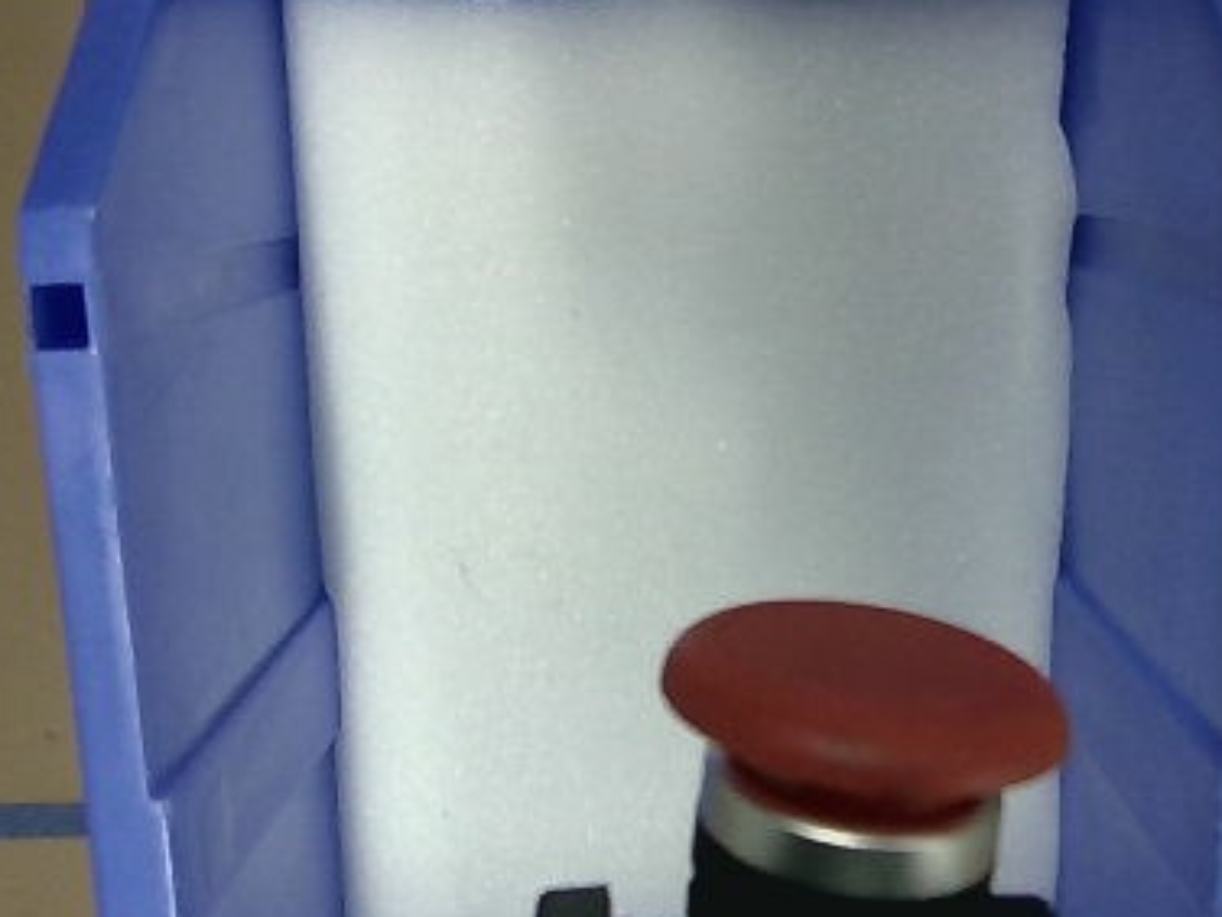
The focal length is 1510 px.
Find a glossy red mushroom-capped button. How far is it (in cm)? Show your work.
Location: (866, 710)
Edges: (672, 699), (1064, 727)
Apparent size = sqrt((1064 - 672)**2 + (727 - 699)**2) = 393 px
Real size ~ 3.7 cm
Distance from the camera = focal length * real size / apparent size = 1510 * 3.7 / 393 = 14.2 cm
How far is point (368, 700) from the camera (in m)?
0.353
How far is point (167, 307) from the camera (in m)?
0.259
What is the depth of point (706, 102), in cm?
32.9
